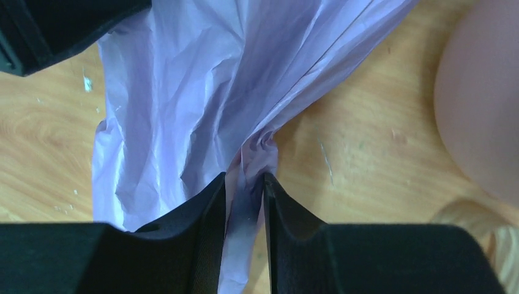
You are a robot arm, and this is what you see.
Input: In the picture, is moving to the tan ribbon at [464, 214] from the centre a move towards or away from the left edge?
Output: away from
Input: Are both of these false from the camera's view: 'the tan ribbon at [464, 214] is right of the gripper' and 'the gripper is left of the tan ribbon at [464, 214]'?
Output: no
